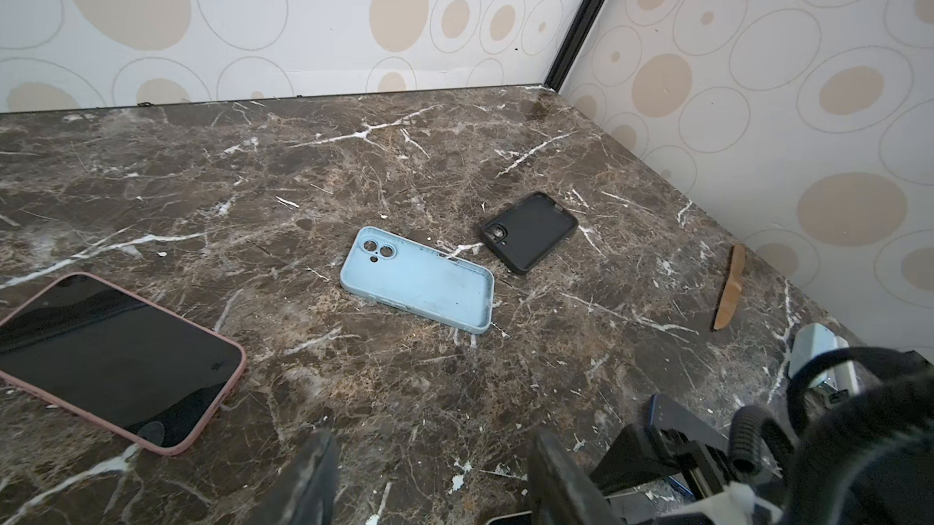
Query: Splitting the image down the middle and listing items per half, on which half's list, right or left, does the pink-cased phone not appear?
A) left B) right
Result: B
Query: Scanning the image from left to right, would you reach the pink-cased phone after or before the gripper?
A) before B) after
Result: A
